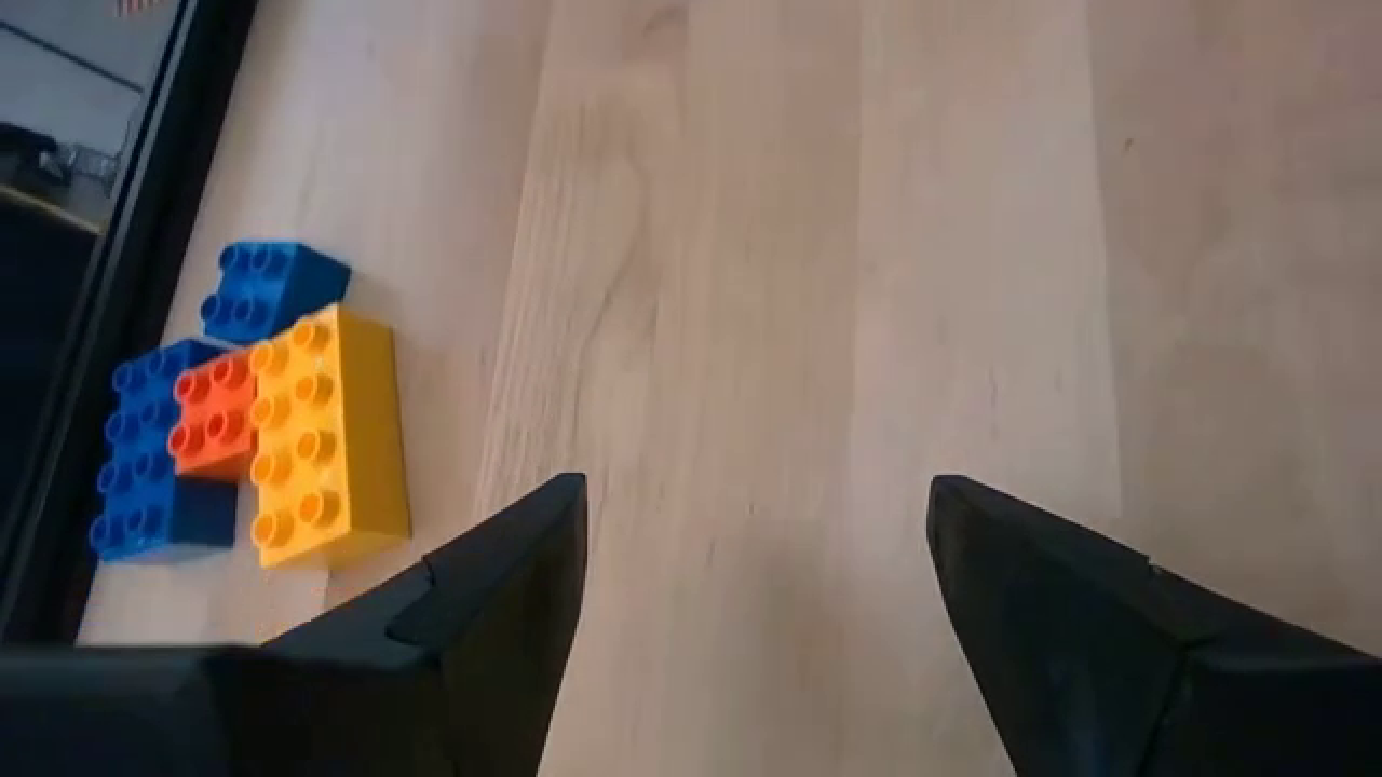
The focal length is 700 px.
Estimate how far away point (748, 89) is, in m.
0.172
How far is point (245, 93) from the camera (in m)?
0.272
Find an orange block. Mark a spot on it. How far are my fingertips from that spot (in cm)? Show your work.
Where the fingertips would meet: at (761, 517), depth ≈ 11.0 cm
Orange block: at (212, 389), depth ≈ 20.0 cm
Forward = object depth - fingertip depth = 20.0 - 11.0 = 9.0 cm
Right of the fingertips ≈ -15.0 cm
Down from the fingertips ≈ -2.1 cm
Distance = √(forward² + right² + down²) = √(9.0² + (-15.0)² + (-2.1)²) = 17.6 cm
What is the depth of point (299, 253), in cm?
20.1
